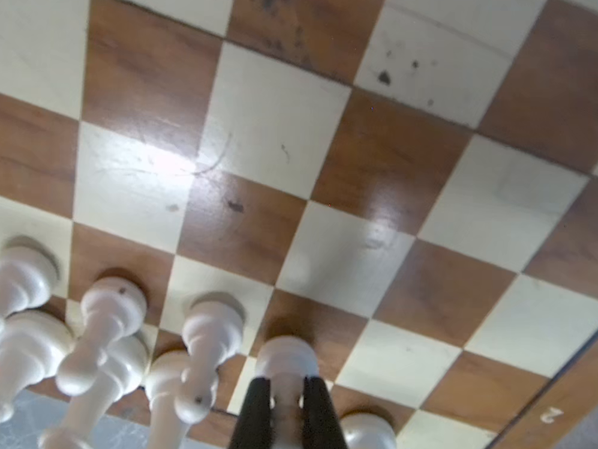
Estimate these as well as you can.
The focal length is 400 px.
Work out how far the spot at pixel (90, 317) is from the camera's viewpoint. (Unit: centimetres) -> Approximately 9.9cm.
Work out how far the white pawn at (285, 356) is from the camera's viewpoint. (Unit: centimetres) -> Approximately 10.7cm.
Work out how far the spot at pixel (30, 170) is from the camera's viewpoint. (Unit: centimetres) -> Approximately 8.9cm.
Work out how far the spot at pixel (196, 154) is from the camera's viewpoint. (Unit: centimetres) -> Approximately 8.5cm.
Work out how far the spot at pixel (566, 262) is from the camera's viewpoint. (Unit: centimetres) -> Approximately 9.4cm.
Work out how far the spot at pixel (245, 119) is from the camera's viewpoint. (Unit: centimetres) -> Approximately 8.0cm.
